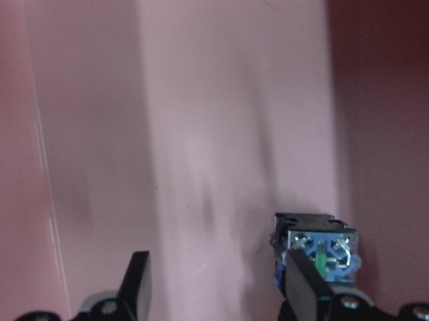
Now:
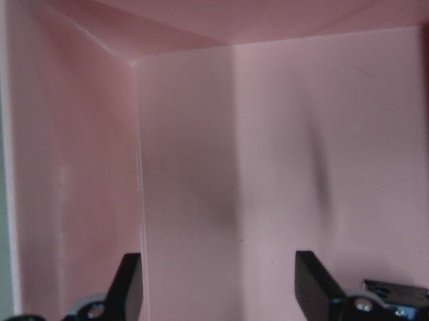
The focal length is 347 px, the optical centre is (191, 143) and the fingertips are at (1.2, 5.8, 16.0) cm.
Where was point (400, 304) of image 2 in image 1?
[307, 230]
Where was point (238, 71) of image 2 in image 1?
[143, 6]
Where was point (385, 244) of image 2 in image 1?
[294, 177]
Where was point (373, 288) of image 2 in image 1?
[283, 219]
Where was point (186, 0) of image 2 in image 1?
out of view
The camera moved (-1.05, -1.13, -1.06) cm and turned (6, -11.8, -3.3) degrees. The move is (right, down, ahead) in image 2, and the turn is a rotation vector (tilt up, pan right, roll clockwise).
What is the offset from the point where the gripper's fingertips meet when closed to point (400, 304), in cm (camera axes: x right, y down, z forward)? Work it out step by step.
Match in image 1: (307, 230)
Lens distortion: small, but the parallax is too slight for a reliable depth
Depth ~ 15.5 cm
Right of the camera = (x - centre x) * depth / focal length = (400 - 191) * 15.5 / 347 = 9.3 cm
Down from the camera = (y - centre y) * depth / focal length = (304 - 143) * 15.5 / 347 = 7.2 cm
From the fingertips = (right, down, depth) - fingertips = (9.3, 7.2, 15.5) - (1.2, 5.8, 16.0) = (8.1, 1.4, -0.5) cm
Would the fingertips close on that exact spot? no
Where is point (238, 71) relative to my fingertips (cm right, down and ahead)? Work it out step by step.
Match in image 1: (143, 6)
Lens distortion: small
With the camera's turn undone = (143, 6) rotated by (-6, 11.8, 3.3) degrees = (222, 47)
Parallax in y = 47 - 71 = -24 px
Pixels from centre = 47 - 143 = -96 px
Depth = (focal length * move down - pixels from centre * move ahead) / parallax = (347 * (-1.13) - (-96) * (-1.06)) / (-24) = (-392.11 - 101.76) / (-24) = -493.87 / (-24) = 20.6 cm
Right of the camera = (x - centre x) * depth / focal length = (238 - 191) * 20.6 / 347 = 2.8 cm
Down from the camera = (y - centre y) * depth / focal length = (71 - 143) * 20.6 / 347 = -4.3 cm
From the fingertips = (right, down, depth) - fingertips = (2.8, -4.3, 20.6) - (1.2, 5.8, 16.0) = (1.6, -10.1, 4.6) cm
Would the fingertips close on that exact spot? no
